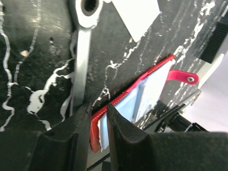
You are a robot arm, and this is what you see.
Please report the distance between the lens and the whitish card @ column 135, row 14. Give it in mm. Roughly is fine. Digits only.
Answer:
127
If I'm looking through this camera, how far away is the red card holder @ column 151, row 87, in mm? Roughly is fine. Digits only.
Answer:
224
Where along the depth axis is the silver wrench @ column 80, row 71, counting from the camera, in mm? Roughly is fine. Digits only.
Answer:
113
